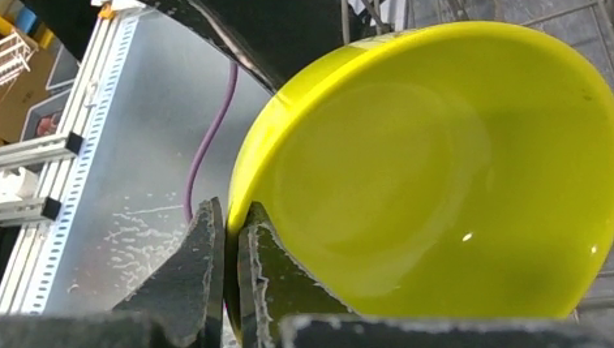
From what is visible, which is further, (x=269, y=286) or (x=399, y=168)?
(x=399, y=168)

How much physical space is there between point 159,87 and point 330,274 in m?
0.653

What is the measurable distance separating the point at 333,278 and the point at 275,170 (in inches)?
1.86

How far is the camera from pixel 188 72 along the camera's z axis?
767 millimetres

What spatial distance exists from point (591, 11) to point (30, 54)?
8.280ft

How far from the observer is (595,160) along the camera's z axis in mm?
160

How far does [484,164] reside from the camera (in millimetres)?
188

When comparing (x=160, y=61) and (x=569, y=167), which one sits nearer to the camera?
(x=569, y=167)

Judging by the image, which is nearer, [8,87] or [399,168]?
[399,168]

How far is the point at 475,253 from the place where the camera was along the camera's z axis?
0.194 metres

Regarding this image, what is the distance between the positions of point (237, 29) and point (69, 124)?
30.32 inches

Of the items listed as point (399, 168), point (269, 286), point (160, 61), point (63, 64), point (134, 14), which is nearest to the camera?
point (269, 286)

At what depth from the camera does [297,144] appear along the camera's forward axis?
6.57 inches

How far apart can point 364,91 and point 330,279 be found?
0.064 meters

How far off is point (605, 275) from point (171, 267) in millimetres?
398

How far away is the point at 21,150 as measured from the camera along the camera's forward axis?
88.2cm

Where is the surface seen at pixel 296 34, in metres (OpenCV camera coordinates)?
(-0.004, -0.049, 0.198)

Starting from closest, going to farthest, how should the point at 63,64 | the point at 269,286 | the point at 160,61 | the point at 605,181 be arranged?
the point at 269,286, the point at 605,181, the point at 160,61, the point at 63,64

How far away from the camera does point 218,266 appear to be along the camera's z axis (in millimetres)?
99

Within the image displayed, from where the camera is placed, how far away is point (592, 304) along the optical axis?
411 millimetres

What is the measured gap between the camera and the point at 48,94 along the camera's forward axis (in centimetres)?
249.2

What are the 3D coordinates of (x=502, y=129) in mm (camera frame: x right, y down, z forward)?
(58, -14, 177)

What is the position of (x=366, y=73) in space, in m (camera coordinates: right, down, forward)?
(0.016, -0.029, 0.162)
